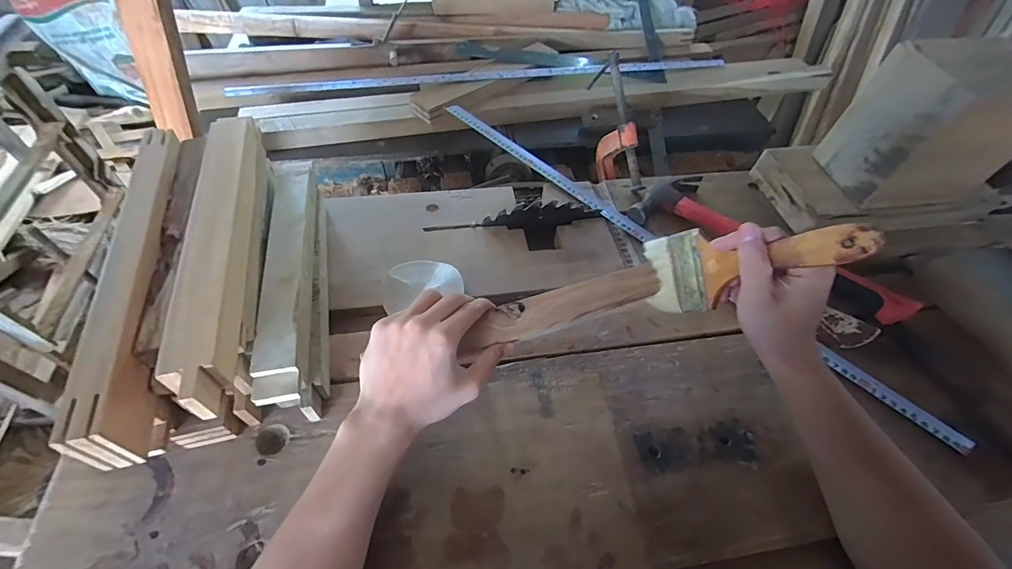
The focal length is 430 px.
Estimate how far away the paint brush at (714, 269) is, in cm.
36.2
